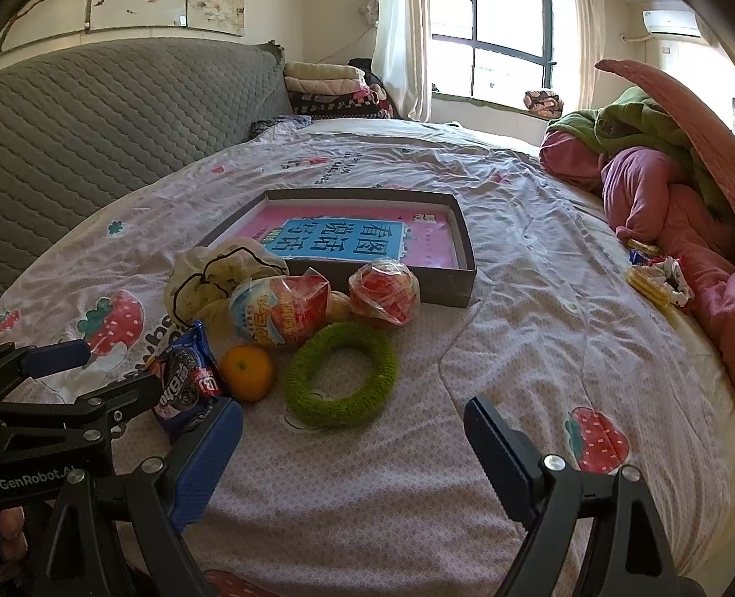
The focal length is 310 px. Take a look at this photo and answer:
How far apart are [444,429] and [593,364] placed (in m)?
0.159

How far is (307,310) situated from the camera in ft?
0.665

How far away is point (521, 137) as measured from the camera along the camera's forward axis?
2.379 meters

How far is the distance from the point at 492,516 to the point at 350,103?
208.0 centimetres

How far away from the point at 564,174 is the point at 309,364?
0.949 metres

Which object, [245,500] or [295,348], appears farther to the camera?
[295,348]

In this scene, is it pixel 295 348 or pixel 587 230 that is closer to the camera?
pixel 295 348

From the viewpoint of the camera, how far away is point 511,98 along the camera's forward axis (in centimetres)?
218.3

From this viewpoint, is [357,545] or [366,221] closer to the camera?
[357,545]

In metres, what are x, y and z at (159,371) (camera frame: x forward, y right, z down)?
(0.160, -0.135, 0.046)

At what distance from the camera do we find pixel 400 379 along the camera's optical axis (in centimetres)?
20.1

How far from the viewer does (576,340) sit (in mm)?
235

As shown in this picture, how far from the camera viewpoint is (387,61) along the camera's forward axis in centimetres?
200.9

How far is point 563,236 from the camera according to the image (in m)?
0.408

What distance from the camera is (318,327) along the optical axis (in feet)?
0.700

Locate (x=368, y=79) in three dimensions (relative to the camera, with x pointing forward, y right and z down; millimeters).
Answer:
(1766, 24, -1576)

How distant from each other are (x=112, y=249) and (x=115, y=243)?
2.2 centimetres

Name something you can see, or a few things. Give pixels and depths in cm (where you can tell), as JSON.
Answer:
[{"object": "green ring", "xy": [341, 374]}, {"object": "red wrapped ball", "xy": [383, 293], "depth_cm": 20.3}, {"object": "King Egg toy pack", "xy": [279, 312], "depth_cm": 19.4}, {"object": "blue cookie packet", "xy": [185, 377], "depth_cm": 15.8}, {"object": "cream drawstring pouch", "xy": [210, 278], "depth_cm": 23.8}, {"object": "grey shallow box", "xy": [450, 288], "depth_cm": 26.2}]
